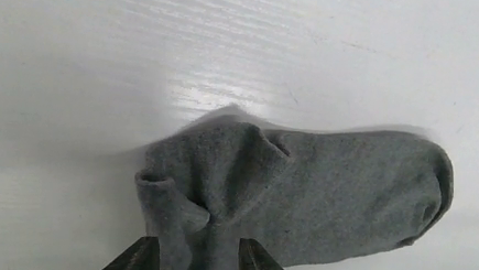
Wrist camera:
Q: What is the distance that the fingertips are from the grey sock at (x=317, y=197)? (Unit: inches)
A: 4 in
